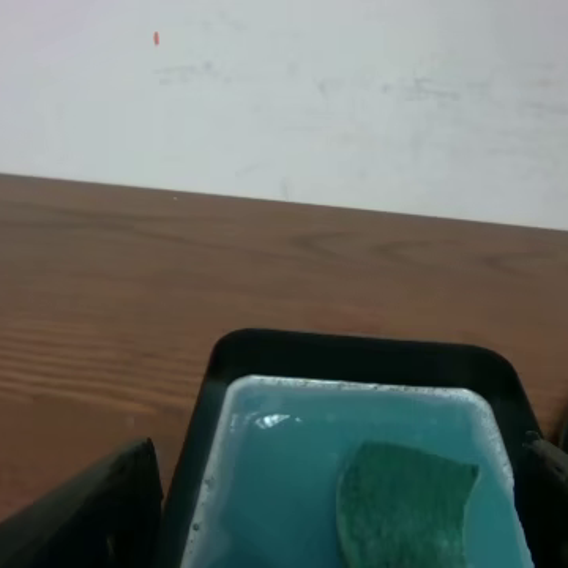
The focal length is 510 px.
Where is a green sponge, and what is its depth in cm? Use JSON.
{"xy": [407, 493], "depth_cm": 24.8}
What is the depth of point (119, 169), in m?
0.596
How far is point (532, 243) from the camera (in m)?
0.581
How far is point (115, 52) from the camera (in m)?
0.530
